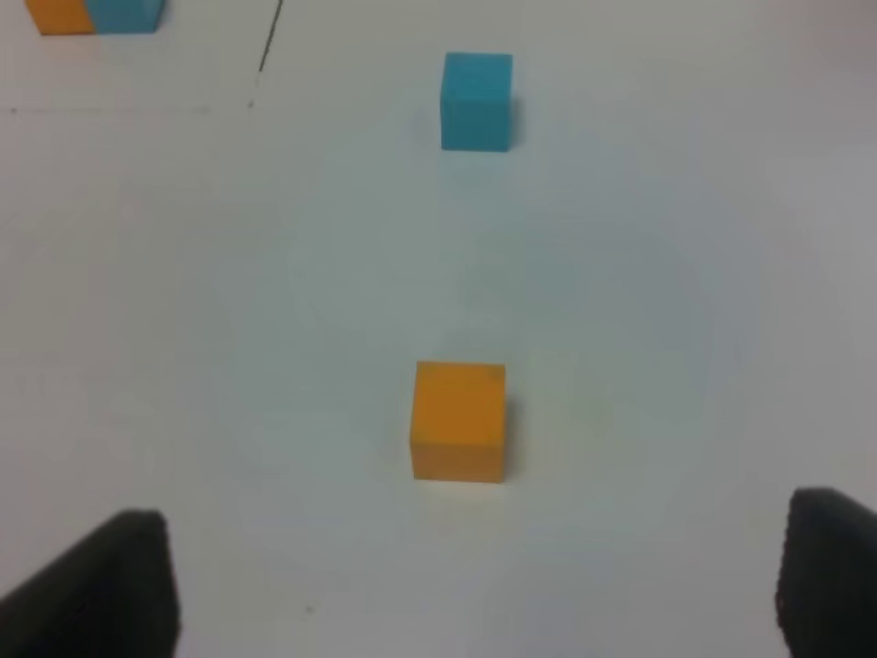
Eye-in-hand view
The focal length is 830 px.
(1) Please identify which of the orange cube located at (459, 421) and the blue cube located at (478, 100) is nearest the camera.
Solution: The orange cube
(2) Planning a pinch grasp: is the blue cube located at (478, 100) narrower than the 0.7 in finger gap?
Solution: No
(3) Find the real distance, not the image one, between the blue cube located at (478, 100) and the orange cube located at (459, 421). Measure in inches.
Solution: Around 8.3 in
